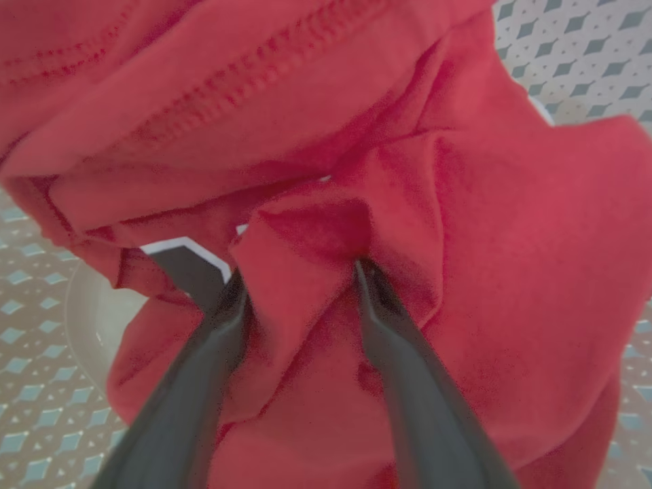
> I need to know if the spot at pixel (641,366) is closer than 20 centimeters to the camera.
yes
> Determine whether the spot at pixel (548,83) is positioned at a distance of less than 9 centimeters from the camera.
no
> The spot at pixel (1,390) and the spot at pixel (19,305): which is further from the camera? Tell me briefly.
That would be the spot at pixel (19,305).
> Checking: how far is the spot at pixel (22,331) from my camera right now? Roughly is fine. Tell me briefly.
Approximately 12 centimeters.
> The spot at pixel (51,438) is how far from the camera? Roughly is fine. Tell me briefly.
It's roughly 11 centimeters from the lens.
